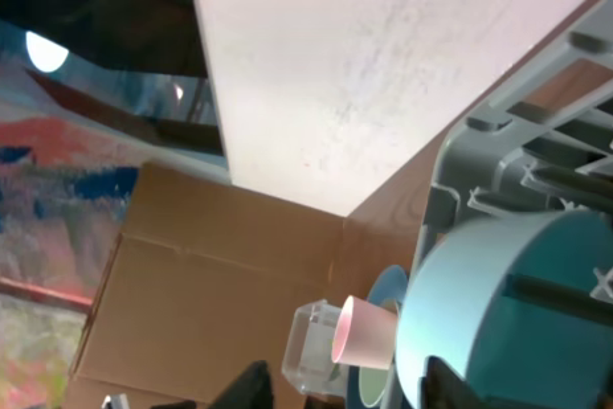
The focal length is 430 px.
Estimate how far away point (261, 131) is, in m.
0.820
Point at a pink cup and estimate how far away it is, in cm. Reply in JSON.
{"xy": [364, 332], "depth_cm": 44.9}
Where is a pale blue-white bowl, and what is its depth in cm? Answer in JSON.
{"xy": [532, 356], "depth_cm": 21.5}
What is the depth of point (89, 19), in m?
1.112
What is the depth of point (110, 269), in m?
1.177
